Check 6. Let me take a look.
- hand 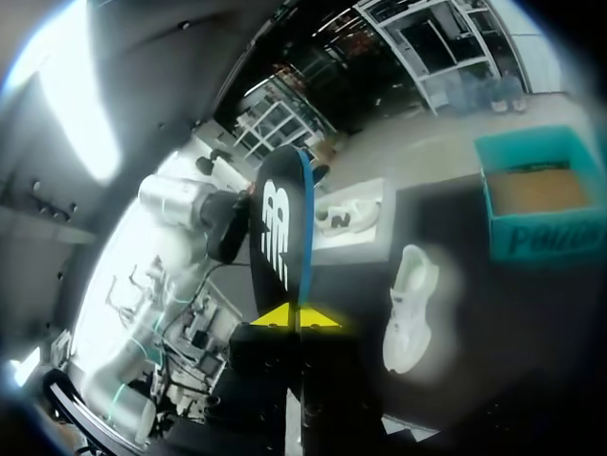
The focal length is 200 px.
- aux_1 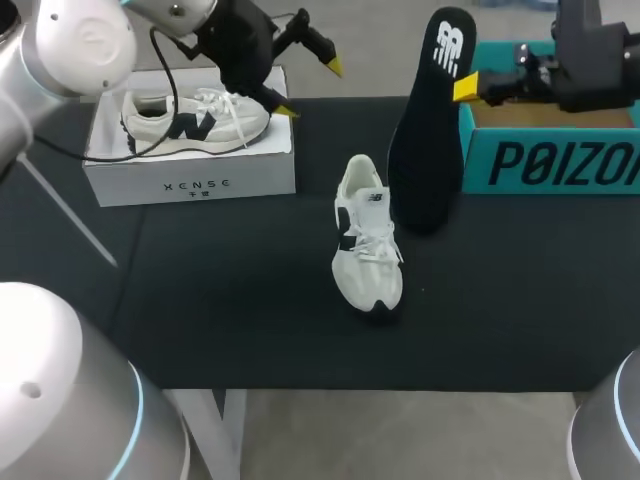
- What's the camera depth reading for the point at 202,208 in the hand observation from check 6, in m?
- 0.3 meters
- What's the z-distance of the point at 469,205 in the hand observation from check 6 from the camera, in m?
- 0.4 meters
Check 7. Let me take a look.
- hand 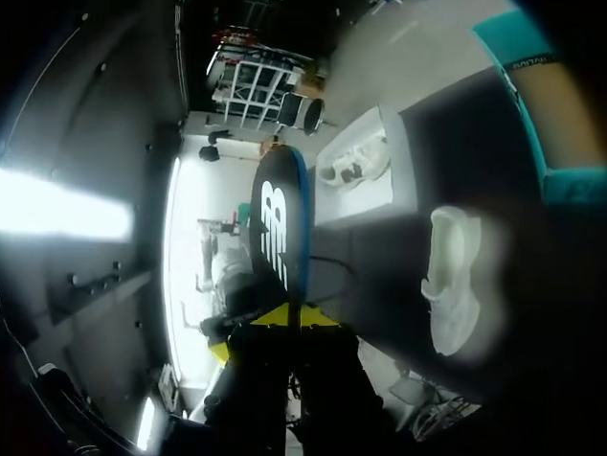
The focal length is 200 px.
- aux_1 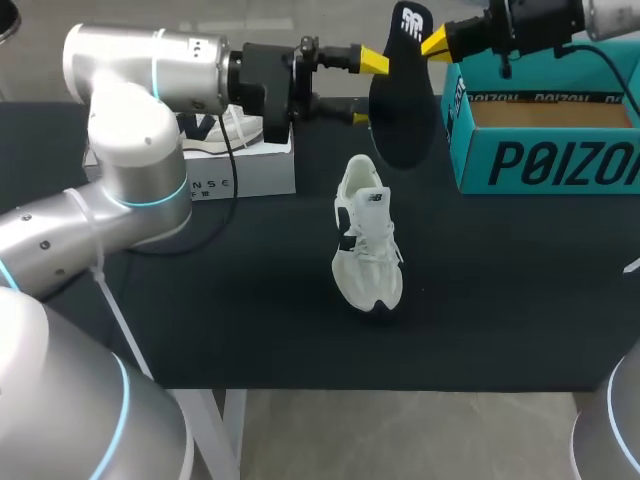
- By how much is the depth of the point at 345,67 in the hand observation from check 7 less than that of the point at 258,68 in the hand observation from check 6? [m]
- 1.3 meters
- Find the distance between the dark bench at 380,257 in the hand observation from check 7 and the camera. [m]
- 0.6 meters
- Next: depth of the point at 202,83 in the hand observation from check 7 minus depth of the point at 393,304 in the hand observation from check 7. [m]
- 3.0 meters
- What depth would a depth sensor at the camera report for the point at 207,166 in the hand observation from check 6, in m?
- 4.3 meters
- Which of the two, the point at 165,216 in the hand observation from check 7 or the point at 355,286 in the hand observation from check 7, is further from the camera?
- The point at 165,216 in the hand observation from check 7
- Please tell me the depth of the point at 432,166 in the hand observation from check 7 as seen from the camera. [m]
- 0.4 meters
